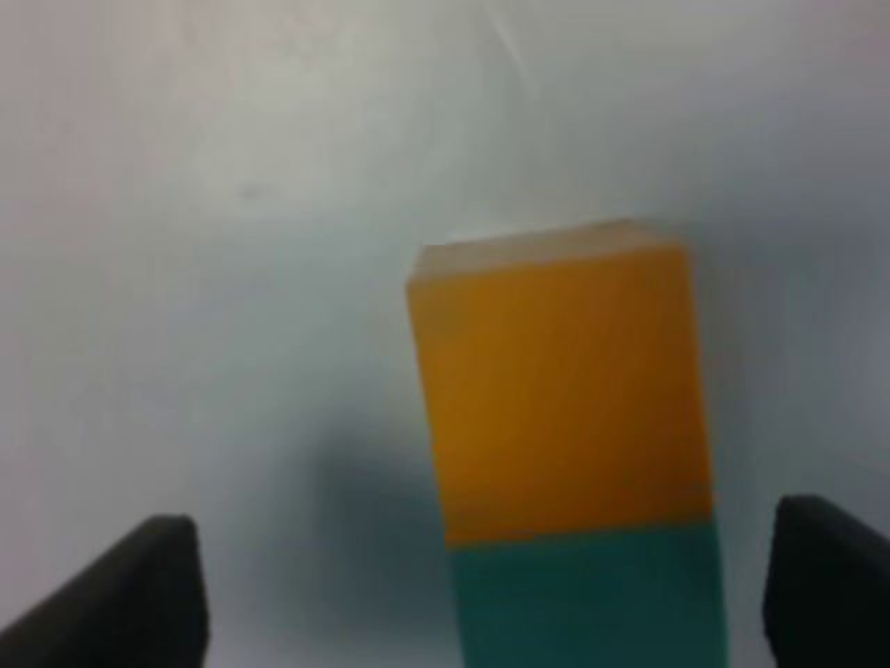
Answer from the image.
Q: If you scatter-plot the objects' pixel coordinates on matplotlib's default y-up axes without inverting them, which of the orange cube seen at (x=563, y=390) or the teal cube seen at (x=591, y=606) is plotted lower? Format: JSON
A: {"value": "the orange cube"}
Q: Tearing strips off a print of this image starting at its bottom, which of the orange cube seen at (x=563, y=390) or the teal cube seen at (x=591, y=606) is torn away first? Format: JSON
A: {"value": "the teal cube"}
